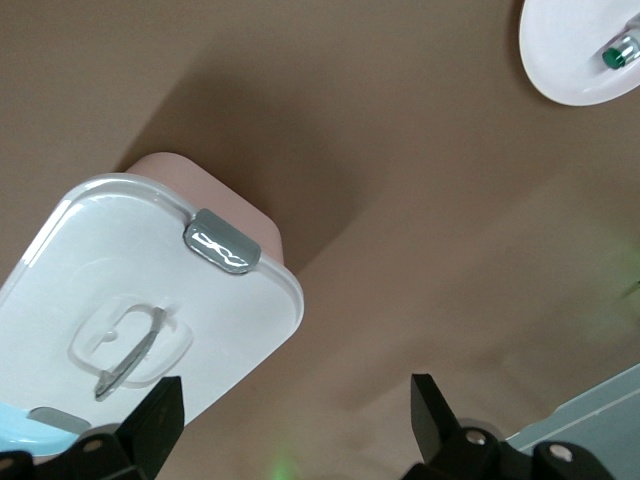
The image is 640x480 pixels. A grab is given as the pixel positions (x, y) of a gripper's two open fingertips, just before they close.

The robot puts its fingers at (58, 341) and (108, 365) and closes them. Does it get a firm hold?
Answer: No

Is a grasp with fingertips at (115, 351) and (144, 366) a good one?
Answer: Yes

